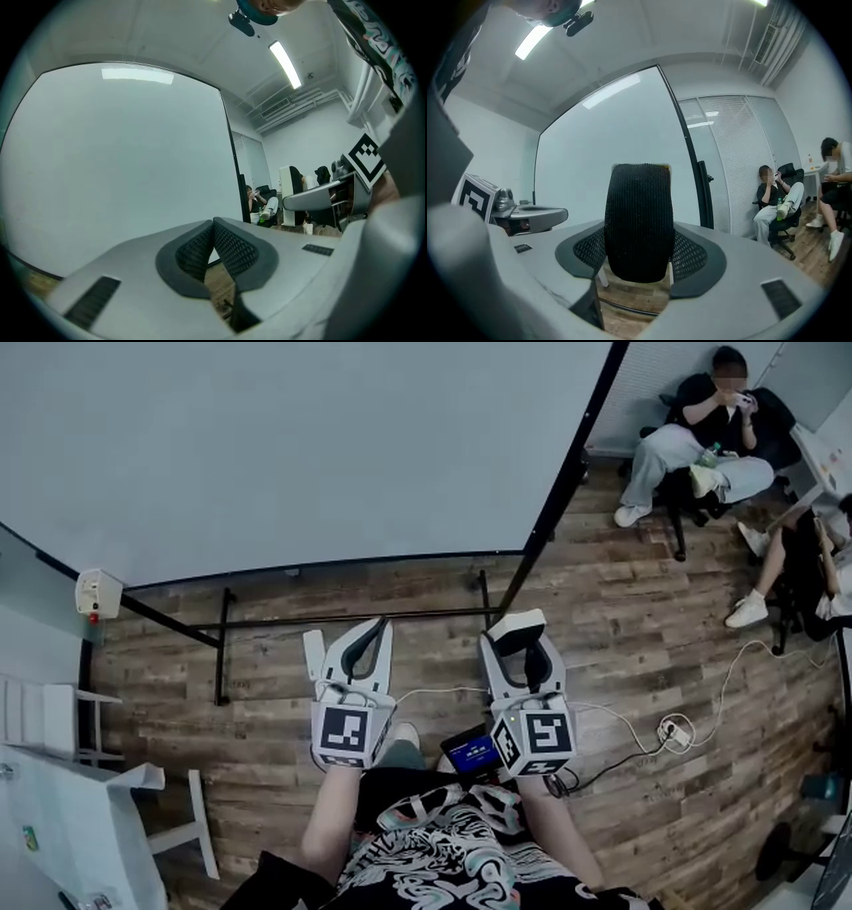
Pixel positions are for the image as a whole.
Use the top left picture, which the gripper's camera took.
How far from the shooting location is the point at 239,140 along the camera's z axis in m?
2.58

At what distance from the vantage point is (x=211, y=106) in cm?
45.8

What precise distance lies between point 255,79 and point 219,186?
3.01 meters

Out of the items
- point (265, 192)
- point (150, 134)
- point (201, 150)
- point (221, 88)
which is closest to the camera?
point (150, 134)

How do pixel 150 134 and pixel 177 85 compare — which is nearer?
pixel 150 134

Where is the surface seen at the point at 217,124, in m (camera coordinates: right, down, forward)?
(0.021, -0.211, 0.444)

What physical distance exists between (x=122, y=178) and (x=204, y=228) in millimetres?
257

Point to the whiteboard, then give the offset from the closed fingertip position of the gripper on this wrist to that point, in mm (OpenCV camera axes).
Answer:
[120, 160], offset (-255, -78, 101)

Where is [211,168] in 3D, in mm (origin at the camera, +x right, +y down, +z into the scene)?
(-3, -4, 370)

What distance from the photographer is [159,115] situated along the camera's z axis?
0.979 feet

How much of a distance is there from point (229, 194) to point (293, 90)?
3.86 metres

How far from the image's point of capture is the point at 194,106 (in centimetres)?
39.7

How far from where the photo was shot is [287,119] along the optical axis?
275.4cm

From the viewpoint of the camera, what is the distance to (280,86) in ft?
6.70

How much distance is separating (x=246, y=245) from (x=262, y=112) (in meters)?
3.72

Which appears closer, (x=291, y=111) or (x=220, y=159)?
(x=220, y=159)

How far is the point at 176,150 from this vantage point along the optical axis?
30.9cm

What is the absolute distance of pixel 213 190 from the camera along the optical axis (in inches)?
13.76
